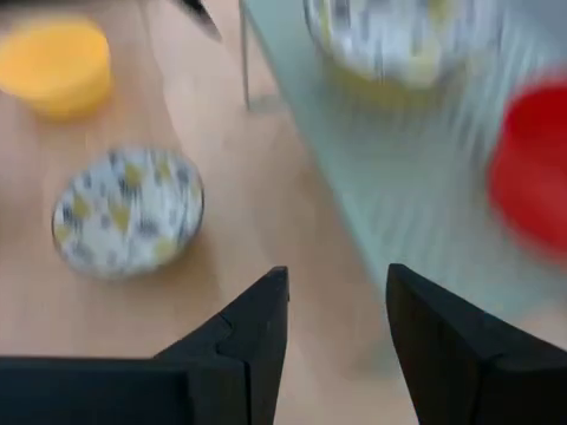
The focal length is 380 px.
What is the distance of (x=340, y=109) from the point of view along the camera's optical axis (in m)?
0.261

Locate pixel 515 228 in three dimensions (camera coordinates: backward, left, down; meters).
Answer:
(-0.214, -0.133, 0.009)

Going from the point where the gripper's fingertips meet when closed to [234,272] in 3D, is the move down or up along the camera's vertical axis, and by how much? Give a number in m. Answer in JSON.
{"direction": "down", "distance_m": 0.035}

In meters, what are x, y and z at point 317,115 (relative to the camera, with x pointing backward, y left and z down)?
(-0.258, -0.023, -0.066)

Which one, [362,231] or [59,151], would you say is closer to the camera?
[362,231]

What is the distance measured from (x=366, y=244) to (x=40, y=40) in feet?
1.480

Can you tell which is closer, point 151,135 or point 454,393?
point 454,393

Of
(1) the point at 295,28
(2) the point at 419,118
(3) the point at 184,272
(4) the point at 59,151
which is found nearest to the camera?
(2) the point at 419,118

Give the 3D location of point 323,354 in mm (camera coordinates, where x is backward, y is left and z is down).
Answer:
(-313, -33, 117)

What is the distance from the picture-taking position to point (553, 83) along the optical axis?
222 mm

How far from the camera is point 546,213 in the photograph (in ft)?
0.707

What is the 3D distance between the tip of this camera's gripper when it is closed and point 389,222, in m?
0.122

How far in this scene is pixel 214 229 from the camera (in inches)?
14.47

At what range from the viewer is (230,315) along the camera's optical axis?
2.88 inches

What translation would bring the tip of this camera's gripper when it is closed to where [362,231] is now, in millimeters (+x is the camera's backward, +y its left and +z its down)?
(-109, -30, -8)

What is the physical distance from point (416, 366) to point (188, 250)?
29.8 cm

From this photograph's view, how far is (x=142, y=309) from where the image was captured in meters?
0.330

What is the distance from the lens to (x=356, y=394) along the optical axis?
0.298 metres

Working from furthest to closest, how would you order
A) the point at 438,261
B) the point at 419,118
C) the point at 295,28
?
the point at 295,28 > the point at 419,118 > the point at 438,261

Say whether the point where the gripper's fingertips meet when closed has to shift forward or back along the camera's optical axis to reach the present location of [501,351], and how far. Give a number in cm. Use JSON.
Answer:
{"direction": "back", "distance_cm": 5.0}

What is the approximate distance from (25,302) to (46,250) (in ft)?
0.159

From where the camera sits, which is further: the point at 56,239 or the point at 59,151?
the point at 59,151

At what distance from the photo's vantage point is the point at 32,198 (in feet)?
1.251

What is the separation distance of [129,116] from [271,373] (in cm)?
41.9

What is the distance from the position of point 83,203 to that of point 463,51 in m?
0.319

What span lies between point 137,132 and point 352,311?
0.294 metres

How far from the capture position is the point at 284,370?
1.008ft
